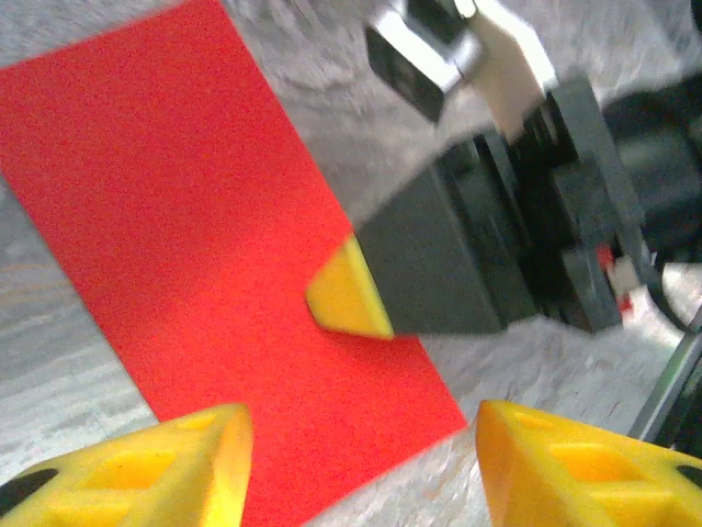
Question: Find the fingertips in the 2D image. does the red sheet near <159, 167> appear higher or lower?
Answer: The red sheet near <159, 167> is higher in the 2D image.

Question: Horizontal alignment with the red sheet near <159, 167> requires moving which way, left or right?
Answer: Easy: left.

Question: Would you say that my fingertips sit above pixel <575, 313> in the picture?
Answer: No.

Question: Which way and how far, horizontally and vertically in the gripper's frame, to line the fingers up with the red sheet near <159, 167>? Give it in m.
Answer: Move 0.081 m to the left and 0.033 m up.

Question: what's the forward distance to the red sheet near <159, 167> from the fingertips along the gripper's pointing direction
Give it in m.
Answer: 0.101 m or so.

